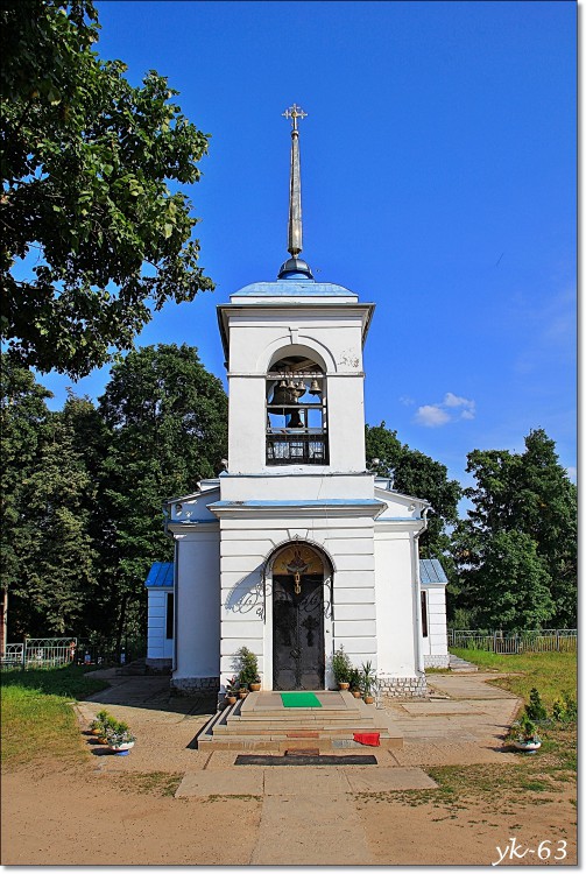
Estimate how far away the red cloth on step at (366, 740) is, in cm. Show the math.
Edges: (353, 739), (380, 739)
Actual size ≈ 40.7 cm
Apparent size = 380 − 353 = 27 px
Focal length ≈ 700 px
Distance = focal length × actual size / apparent size = 700 × 40.7 / 27 = 1055.2 cm
